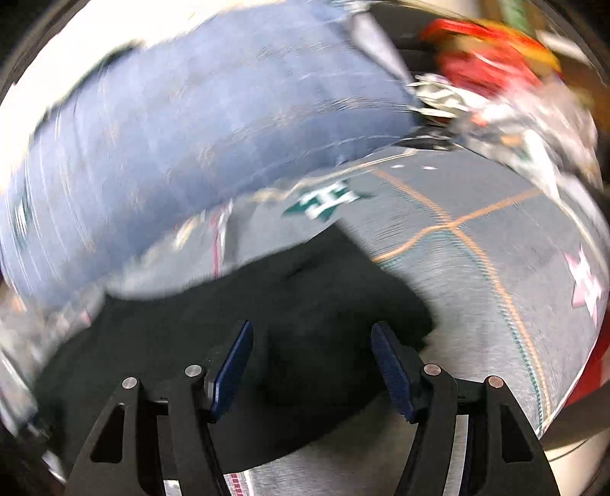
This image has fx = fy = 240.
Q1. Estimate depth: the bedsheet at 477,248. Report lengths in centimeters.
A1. approx. 17.2 centimeters

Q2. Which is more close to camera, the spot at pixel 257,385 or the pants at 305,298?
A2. the spot at pixel 257,385

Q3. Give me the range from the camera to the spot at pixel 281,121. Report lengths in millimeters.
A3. approx. 368 millimeters

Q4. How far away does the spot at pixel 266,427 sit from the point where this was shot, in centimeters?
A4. approx. 9.9 centimeters

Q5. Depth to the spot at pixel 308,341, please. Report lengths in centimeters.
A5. approx. 11.9 centimeters

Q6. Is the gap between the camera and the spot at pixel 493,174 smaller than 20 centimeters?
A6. no

